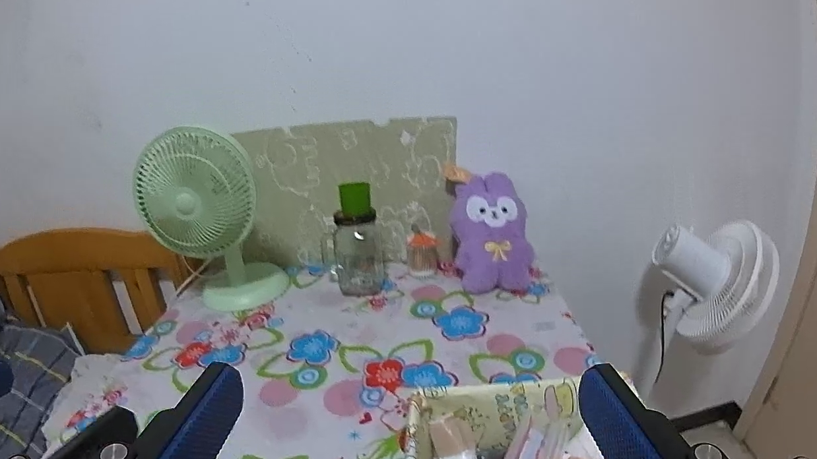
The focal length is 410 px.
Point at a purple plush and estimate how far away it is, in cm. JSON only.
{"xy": [488, 217], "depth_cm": 68.2}
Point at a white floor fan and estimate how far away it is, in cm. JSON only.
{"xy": [726, 273], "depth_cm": 61.3}
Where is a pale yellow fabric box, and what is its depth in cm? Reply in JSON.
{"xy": [491, 410], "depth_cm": 32.4}
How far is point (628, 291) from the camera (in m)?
0.85
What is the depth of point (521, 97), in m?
0.70
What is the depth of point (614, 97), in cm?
69.4
